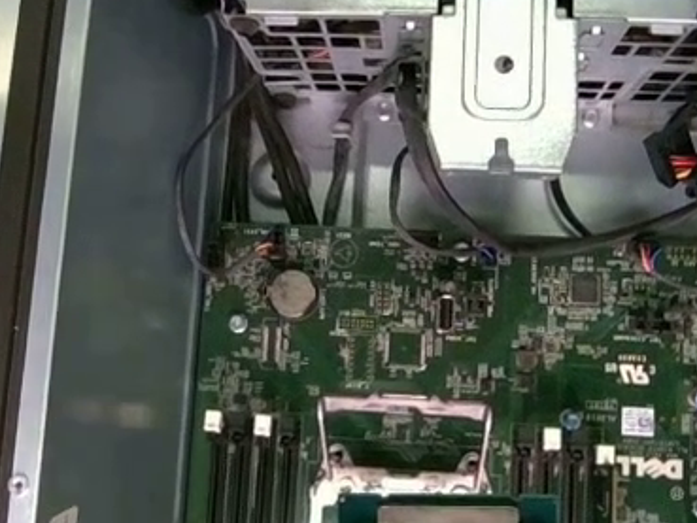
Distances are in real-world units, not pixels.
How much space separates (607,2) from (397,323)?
5.90 inches

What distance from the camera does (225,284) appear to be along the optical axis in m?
0.32

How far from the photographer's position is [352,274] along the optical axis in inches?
12.63

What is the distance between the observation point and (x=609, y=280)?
12.36 inches

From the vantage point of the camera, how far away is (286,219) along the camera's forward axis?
0.33m

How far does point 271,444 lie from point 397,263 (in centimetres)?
9.3

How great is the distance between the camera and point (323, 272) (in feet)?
1.05

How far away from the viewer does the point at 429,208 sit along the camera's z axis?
12.76 inches

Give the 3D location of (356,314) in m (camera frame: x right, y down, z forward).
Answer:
(0.003, 0.022, 0.320)

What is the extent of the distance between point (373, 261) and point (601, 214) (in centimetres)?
10.1

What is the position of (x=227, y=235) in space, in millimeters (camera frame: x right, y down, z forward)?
(-52, -12, 323)

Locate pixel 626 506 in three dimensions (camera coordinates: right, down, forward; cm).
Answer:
(11.4, 10.0, 30.8)

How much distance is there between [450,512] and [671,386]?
175 mm

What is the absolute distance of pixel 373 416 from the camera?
313 millimetres

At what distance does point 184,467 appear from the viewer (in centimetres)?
31.3

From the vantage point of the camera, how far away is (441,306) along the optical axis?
0.31m
